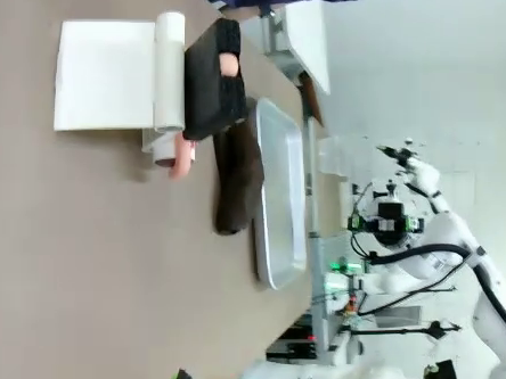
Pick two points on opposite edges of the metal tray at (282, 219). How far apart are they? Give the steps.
True span ≈ 35.4 cm
Opposite edges: (275, 105), (283, 287)
Span in the image = √((283 − 275)² + (287 − 105)²) = 182 px
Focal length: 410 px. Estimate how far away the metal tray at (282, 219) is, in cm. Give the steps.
Distance = focal length × true span / span in the image = 410 × 35.4 / 182 = 79.7 cm
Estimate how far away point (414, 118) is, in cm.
337.8
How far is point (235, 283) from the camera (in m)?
0.623
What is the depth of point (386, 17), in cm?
271.9
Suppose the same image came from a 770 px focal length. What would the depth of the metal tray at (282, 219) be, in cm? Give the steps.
Distance = focal length × true span / span in the image = 770 × 35.4 / 182 = 149.8 cm
